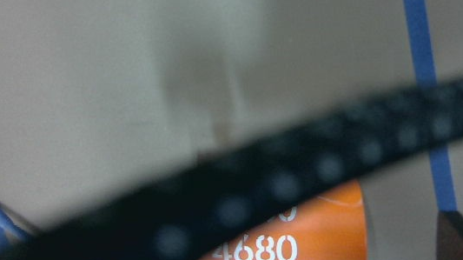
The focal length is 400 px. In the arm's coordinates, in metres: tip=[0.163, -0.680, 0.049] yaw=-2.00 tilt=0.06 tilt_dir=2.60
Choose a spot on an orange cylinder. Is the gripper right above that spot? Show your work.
Orange cylinder: at (314, 242)
Going straight down, the gripper lands at: (309, 208)
Error right in the image ≈ 0.002 m
Error up in the image ≈ -0.013 m
Image right, in the arm's axes = (cos(yaw), sin(yaw)) = (cos(-2.00), sin(-2.00)) = (-0.416, -0.909)
Image up, in the arm's axes = (-sin(yaw), cos(yaw)) = (0.909, -0.416)
Move = error right · image right + error up · image up = 0.002 · (-0.416, -0.909) + (-0.013) · (0.909, -0.416) = (-0.013, 0.004) m
New position = tip + move = (0.163, -0.680) + (-0.013, 0.004) = (0.150, -0.676) m
Length of the move = √((-0.013)² + 0.004²) = 0.014 m
Lined up (within 0.02 m)? 0.014 < 0.02, so yes
